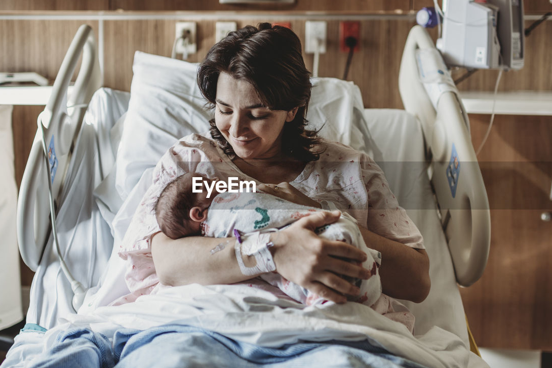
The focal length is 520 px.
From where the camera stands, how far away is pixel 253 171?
4.03 ft

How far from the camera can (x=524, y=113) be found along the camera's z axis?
72.2 inches

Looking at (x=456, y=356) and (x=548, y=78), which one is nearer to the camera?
(x=456, y=356)

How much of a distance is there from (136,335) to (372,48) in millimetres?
1623

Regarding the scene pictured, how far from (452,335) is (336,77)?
1.33 meters

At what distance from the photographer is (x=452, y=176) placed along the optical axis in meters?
1.40

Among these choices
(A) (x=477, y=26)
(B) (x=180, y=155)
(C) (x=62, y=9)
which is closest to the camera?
(B) (x=180, y=155)

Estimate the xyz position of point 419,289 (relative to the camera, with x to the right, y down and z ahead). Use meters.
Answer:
(0.30, 0.22, 1.11)

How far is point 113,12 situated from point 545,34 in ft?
5.79

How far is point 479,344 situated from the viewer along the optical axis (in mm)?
2002

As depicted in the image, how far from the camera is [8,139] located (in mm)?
2010

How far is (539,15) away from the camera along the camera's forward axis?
2.09 meters

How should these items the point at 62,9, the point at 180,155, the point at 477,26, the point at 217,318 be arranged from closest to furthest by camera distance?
the point at 217,318, the point at 180,155, the point at 477,26, the point at 62,9

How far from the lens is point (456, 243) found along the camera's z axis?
4.56 ft

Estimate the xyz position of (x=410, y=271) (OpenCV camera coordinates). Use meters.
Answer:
(0.28, 0.18, 1.09)

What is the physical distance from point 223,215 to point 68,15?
1599 millimetres

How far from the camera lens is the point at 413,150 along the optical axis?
160 cm

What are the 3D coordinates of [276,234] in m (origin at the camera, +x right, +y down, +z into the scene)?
(0.00, 0.09, 0.93)

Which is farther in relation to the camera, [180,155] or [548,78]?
[548,78]

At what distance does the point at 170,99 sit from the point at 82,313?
712mm

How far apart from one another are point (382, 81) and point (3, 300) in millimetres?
1696

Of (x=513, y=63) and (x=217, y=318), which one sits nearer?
(x=217, y=318)

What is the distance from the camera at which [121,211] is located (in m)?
1.38
